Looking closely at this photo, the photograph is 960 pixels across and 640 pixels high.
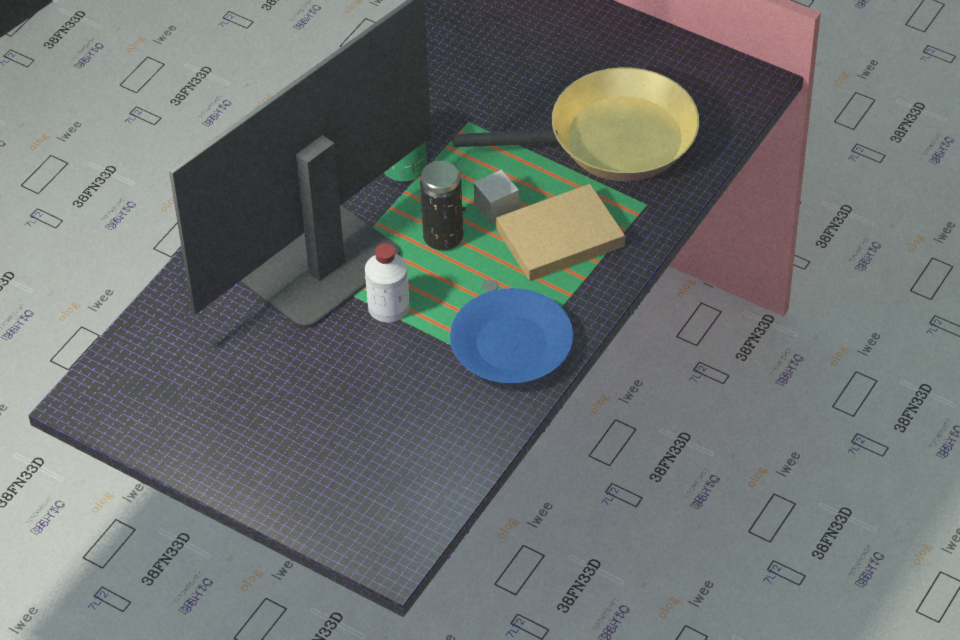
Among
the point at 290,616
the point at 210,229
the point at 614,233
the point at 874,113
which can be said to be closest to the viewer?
the point at 210,229

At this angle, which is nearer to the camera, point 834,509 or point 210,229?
point 210,229

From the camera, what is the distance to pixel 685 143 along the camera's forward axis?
4262mm

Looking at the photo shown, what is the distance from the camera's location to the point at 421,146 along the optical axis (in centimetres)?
420.2

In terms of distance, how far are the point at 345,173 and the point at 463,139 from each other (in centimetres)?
25.7

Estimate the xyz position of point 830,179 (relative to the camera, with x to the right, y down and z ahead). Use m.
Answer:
(0.679, -0.272, 5.073)

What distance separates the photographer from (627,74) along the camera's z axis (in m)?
4.34

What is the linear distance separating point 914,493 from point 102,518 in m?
1.42

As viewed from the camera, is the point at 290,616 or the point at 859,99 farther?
the point at 859,99

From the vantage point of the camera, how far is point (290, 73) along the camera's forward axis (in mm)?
5290

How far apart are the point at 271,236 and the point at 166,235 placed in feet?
3.53

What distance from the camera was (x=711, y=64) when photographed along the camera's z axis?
173.47 inches

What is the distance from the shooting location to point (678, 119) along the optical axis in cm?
431.3

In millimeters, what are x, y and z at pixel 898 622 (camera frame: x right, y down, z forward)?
(706, 510, 4419)

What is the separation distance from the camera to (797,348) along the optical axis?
4805 millimetres

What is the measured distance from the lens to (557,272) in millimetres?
4115

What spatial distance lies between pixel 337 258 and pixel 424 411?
0.32m

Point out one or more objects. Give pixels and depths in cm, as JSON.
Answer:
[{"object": "jar", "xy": [441, 205], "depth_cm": 406.1}, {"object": "pan", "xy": [613, 124], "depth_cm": 431.5}]
